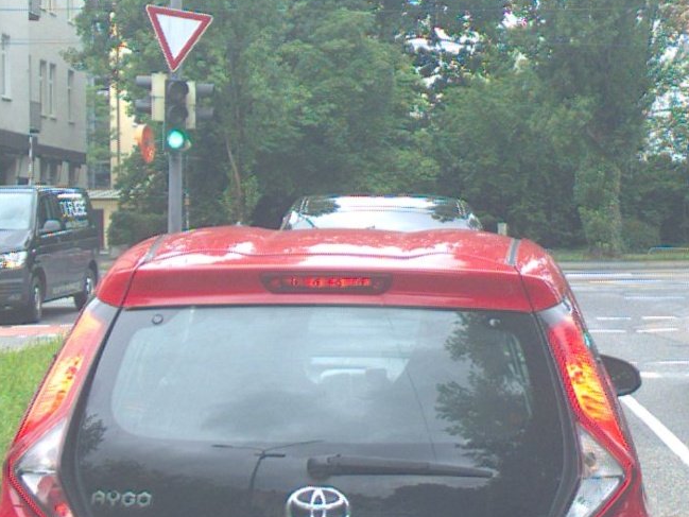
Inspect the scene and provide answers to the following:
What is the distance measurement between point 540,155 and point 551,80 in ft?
22.2

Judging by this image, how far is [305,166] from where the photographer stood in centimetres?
5969

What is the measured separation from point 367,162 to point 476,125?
445cm

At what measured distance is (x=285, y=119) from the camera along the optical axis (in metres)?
52.2

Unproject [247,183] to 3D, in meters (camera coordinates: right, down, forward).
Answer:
(-2.97, -2.24, 53.57)

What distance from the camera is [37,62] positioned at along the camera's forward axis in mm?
72311

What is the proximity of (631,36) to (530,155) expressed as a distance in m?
8.17

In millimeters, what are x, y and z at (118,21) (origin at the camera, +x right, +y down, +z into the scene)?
(-7147, -7174, 54866)

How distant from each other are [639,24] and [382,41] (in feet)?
67.8

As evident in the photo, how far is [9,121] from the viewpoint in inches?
2517

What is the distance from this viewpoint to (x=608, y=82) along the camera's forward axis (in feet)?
171

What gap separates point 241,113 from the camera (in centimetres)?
5323

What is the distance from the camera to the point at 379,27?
214ft

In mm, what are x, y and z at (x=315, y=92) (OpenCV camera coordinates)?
(-964, -5413, 58779)

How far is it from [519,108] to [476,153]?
2155 mm

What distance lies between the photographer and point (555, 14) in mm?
50582

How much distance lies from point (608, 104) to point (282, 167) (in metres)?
12.3

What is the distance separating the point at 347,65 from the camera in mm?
60469
